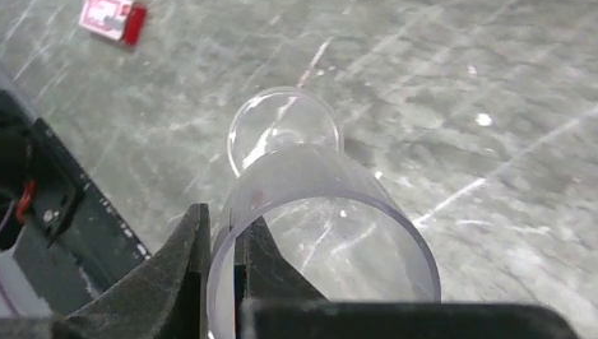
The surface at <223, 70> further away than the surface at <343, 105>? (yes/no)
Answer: yes
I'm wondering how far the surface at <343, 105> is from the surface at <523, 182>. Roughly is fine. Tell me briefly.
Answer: 12 centimetres
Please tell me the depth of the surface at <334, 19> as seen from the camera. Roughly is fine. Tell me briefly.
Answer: Its depth is about 37 centimetres.
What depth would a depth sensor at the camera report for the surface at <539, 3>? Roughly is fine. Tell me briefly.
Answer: I'd say 30 centimetres.
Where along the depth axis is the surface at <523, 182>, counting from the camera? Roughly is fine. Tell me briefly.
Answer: Roughly 30 centimetres.
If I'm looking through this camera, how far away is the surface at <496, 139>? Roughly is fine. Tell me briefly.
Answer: About 31 centimetres.
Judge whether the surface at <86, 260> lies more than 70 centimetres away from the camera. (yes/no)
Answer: no
